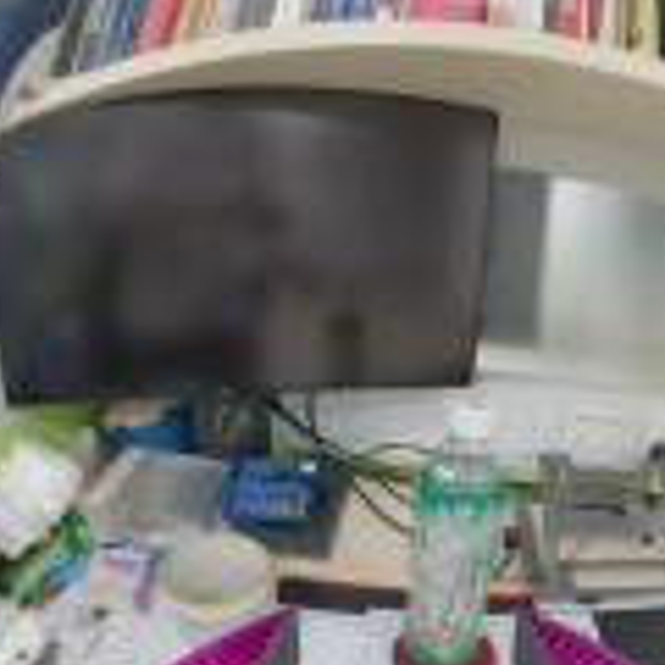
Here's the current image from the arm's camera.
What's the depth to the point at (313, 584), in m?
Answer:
approx. 0.421 meters
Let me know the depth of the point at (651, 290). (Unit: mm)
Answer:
approx. 527 millimeters
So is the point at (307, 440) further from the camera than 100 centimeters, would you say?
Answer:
no
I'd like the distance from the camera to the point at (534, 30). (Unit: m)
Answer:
approx. 0.332 meters
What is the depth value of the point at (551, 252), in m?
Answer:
approx. 0.551 meters
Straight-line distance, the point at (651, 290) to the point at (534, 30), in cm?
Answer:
approx. 37.3 centimeters
